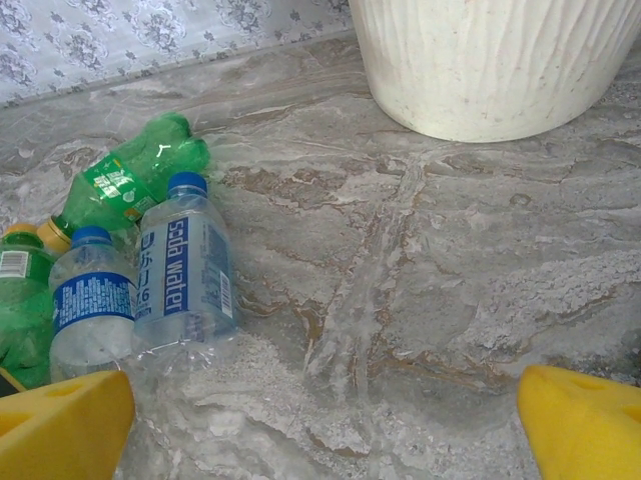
**Suppose the arm on whichever side of the frame is closer handles the free green bottle at (x=112, y=194). Is that the right-side arm?
a: yes
b: no**
b

**To slide the free green bottle at (x=112, y=194) away from the centre of the photo, which side of it should I push, left or right?
a: right
b: left**
a

